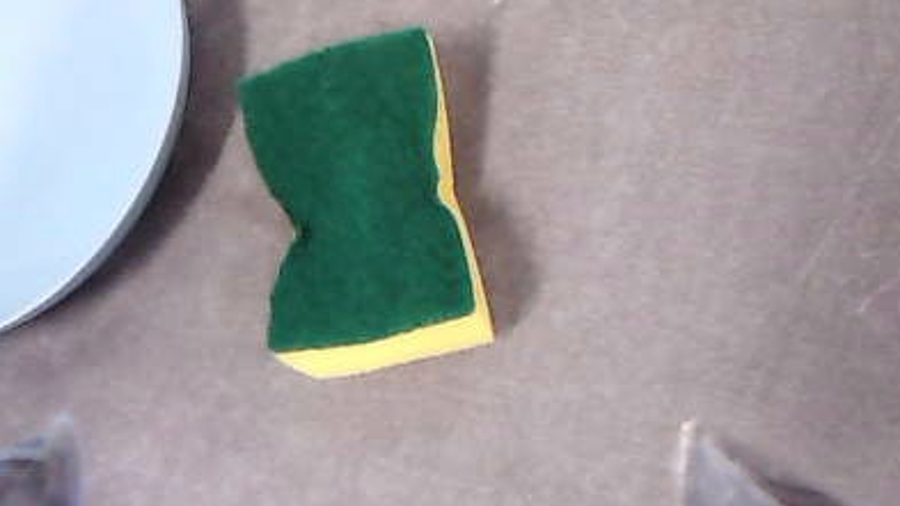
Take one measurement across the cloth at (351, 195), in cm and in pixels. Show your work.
Real size ≈ 10.6 cm
Endpoints: (321, 48), (387, 366)
Size in pixels = sqrt((387 - 321)^2 + (366 - 48)^2) = 325 px
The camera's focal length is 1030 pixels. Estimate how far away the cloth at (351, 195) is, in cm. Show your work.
Distance = focal length * real size / size in pixels = 1030 * 10.6 / 325 = 33.6 cm
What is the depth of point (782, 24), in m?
0.323
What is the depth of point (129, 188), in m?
0.380
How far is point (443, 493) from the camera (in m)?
0.320
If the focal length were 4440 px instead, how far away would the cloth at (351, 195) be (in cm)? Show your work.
Distance = focal length * real size / size in pixels = 4440 * 10.6 / 325 = 144.8 cm
